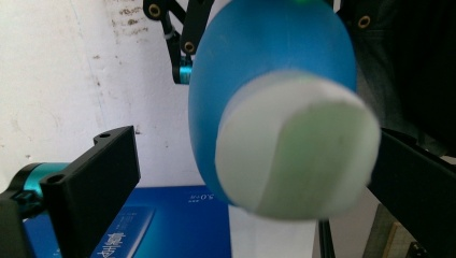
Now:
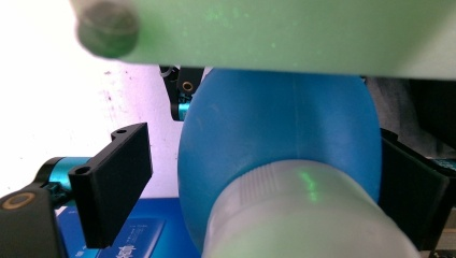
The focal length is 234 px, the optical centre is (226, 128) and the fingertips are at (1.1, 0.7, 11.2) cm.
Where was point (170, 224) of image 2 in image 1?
[161, 211]
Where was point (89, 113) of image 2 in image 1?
[77, 99]
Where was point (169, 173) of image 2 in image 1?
[160, 162]
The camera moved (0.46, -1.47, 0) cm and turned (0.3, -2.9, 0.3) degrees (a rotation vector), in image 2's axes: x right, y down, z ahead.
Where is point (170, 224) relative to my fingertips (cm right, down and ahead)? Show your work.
In image 1: (161, 211)
Lens distortion: small
Corrected for the turn = (161, 211) rotated by (-0.3, 2.9, -0.3) degrees = (174, 212)
Shift in y = 212 − 224 = -12 px
Pixels from centre = 212 − 128 = 84 px
Depth = (focal length × move down − pixels from centre × move ahead) ÷ shift = (234 × (-1.47) − 84 × 0) ÷ (-12) = (-343.98 − 0) ÷ (-12) = -343.98 ÷ (-12) = 28.7 cm
Right of the camera ≈ -7.0 cm
Down from the camera ≈ 11.9 cm
Offset = (right, down, depth) − fingertips = (-7.0, 11.9, 28.7) − (1.1, 0.7, 11.2) = (-8.1, 11.2, 17.5) cm
Would the fingertips close on that exact spot? no
